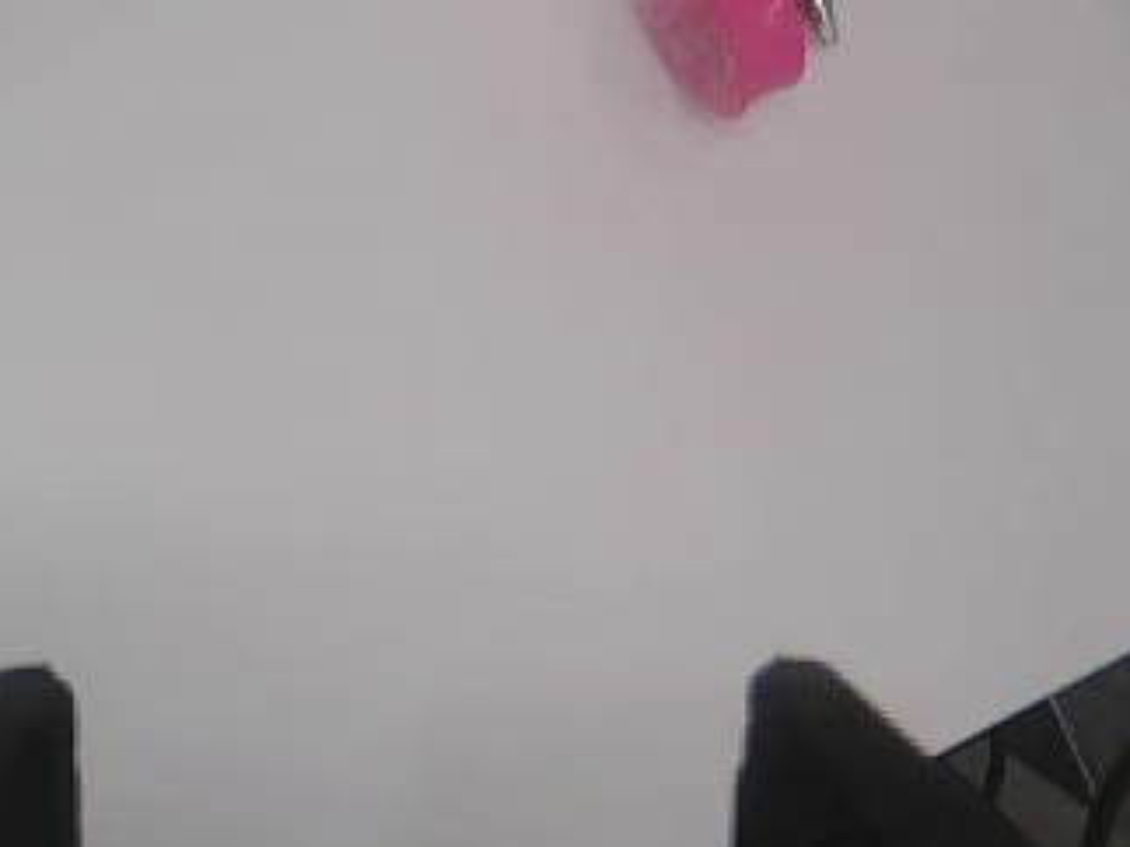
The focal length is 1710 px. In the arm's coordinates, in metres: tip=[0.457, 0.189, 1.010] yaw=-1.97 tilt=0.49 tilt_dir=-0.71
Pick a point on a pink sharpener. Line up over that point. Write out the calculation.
Pink sharpener: at (715, 5)
Where the gripper would land: (210, 589)
Error right in the picture ≈ 0.100 m
Error up in the picture ≈ 0.123 m
Picture right, in the arm's axes = (cos(yaw), sin(yaw)) = (cos(-1.97), sin(-1.97)) = (-0.389, -0.921)
Picture up, in the arm's axes = (-sin(yaw), cos(yaw)) = (0.921, -0.389)
Move = error right * picture right + error up * picture up = 0.100 * (-0.389, -0.921) + 0.123 * (0.921, -0.389) = (0.074, -0.140) m
New position = tip + move = (0.457, 0.189) + (0.074, -0.140) = (0.531, 0.049) m
Distance to move = sqrt(0.074^2 + (-0.140)^2) = 0.158 m
Lined up before the move (within 0.02 m)? 0.158 >= 0.02, so no
